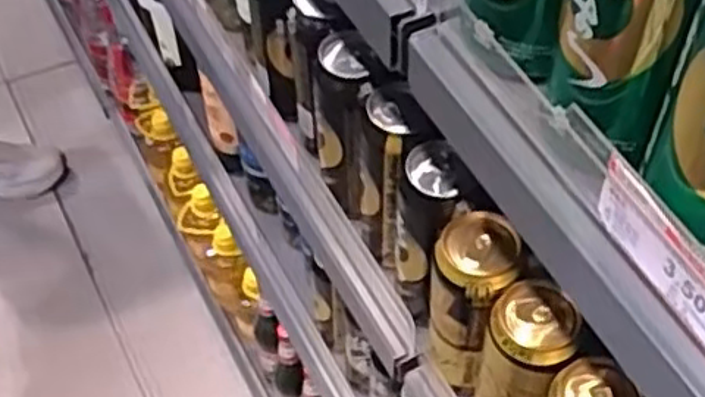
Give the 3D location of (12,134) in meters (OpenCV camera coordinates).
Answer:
(-0.854, -0.152, 2.410)

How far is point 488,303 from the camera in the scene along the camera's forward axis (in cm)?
58.4

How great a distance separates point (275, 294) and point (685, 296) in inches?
39.07

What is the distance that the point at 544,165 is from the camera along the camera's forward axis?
39.2 cm

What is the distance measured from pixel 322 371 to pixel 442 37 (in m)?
0.825

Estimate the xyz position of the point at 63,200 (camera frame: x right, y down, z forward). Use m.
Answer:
(-0.663, 0.014, 2.170)

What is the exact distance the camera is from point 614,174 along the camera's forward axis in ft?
1.095

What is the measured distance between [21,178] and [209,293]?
63.5cm

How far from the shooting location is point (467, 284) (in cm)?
58.1

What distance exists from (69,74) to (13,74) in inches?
5.99

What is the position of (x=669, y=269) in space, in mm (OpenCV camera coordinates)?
(121, 27, 324)

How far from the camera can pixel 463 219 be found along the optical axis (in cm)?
61.2

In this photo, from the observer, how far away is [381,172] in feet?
2.272

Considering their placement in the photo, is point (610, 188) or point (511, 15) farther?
point (511, 15)

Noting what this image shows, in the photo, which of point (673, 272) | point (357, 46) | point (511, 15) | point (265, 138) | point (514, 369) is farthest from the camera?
point (265, 138)

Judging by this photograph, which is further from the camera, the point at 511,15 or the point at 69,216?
the point at 69,216

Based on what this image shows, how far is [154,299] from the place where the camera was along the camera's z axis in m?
2.068

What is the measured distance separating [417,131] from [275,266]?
2.227 feet

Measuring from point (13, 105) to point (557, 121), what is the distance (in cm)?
222.2

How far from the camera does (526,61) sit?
414 mm

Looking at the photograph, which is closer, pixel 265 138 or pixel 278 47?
pixel 278 47

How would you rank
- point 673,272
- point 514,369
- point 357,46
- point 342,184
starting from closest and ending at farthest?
1. point 673,272
2. point 514,369
3. point 357,46
4. point 342,184

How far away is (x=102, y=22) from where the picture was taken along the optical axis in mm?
1999
